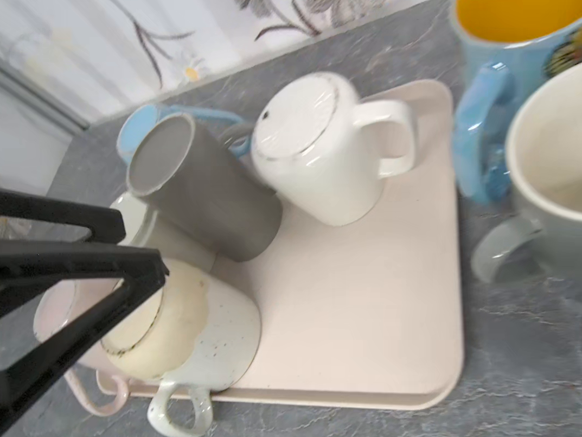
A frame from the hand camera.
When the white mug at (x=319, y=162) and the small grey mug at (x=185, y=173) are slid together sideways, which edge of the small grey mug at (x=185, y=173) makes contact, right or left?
right
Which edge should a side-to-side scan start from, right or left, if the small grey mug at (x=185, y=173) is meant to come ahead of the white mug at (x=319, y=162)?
left
